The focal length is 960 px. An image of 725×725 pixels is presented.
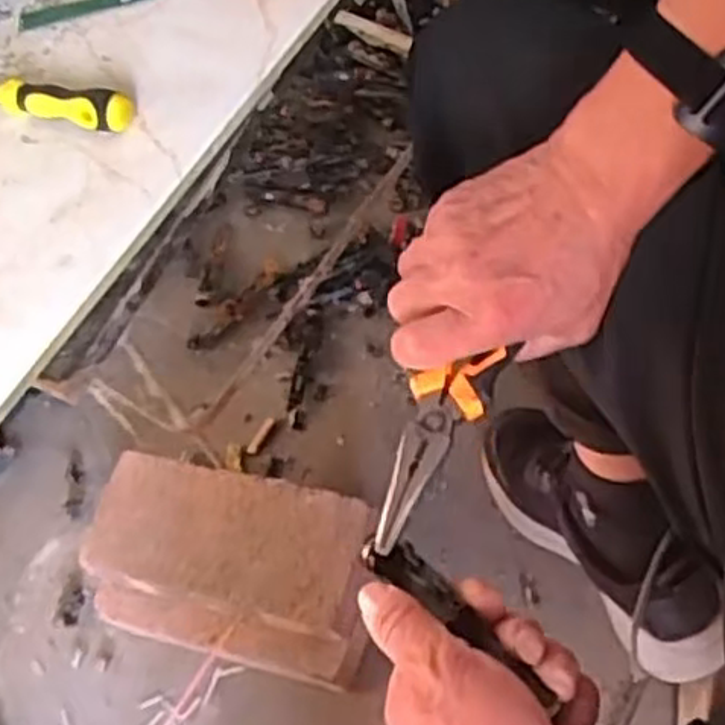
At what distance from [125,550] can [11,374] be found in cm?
35.2

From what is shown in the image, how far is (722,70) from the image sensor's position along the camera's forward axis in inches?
14.24

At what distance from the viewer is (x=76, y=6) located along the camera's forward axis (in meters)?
0.554

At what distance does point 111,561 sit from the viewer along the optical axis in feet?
2.533

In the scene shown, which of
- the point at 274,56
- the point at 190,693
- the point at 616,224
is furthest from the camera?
the point at 190,693

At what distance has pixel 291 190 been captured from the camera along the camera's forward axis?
0.995m

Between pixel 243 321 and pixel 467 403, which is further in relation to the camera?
pixel 243 321

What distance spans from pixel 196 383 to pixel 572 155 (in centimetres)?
58.3

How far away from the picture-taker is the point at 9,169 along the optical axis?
502 mm

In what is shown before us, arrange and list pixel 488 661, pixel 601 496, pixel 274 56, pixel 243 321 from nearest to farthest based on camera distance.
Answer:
pixel 488 661 → pixel 274 56 → pixel 601 496 → pixel 243 321

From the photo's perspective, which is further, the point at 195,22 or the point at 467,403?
the point at 195,22

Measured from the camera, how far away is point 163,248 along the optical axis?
1.609 ft

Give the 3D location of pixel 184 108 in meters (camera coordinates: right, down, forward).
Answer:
(-0.096, -0.138, 0.512)

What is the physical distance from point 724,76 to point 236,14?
290 mm

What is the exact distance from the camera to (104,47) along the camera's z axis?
53.7 centimetres

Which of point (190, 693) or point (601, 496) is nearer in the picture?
point (601, 496)

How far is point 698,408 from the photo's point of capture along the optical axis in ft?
1.422

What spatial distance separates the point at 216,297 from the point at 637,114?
62.8 centimetres

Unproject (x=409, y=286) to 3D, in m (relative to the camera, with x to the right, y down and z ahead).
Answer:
(0.022, -0.036, 0.446)

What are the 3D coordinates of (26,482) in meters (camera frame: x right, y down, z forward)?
(-0.303, 0.105, 0.903)

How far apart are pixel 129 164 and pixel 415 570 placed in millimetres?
251

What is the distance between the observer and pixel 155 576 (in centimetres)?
76.4
